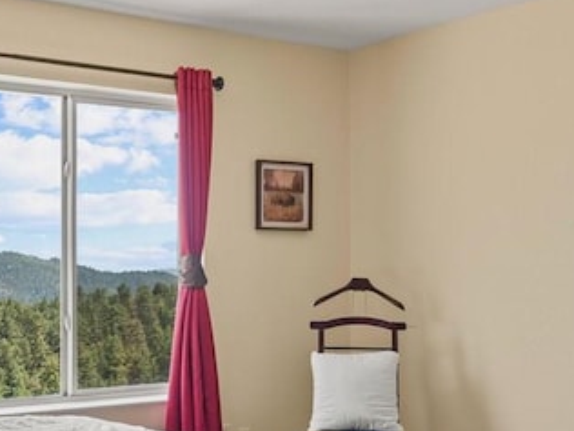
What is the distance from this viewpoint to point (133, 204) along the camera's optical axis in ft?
16.0

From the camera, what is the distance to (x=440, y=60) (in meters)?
5.17

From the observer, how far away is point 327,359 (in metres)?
4.87

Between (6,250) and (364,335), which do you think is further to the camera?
(364,335)

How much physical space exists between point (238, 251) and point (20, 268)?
1225 mm

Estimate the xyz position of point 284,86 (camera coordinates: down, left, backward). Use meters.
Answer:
(-0.73, 0.02, -5.37)

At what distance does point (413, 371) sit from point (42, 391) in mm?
2044

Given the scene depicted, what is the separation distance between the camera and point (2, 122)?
4.43 meters

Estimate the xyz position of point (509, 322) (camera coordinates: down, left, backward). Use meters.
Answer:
(0.54, -1.09, -4.80)

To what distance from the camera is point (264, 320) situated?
5203 millimetres

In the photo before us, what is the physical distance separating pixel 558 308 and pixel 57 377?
2.43m

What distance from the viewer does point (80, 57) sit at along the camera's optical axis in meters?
4.53

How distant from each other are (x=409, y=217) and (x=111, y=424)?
267cm

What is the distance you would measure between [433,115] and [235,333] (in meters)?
1.59

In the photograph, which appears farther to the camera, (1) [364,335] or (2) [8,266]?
(1) [364,335]

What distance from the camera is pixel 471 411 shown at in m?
4.97

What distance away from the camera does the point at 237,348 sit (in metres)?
5.07

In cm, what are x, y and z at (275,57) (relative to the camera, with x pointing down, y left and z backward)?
(-89, 7, -534)

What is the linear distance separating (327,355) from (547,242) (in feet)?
3.96

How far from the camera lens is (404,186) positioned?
5357 millimetres
